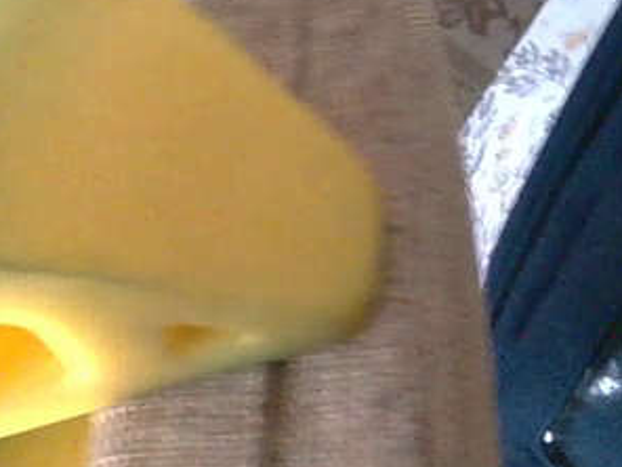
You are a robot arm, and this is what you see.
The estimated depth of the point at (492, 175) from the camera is 48.6 cm.
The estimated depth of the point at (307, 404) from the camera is 6.2 cm.
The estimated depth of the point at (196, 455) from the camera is 6.1 cm.
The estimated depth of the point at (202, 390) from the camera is 6.3 cm.
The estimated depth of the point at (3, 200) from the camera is 4.8 cm.
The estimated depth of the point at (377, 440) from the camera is 6.1 cm.
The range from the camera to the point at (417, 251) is 6.9 cm.
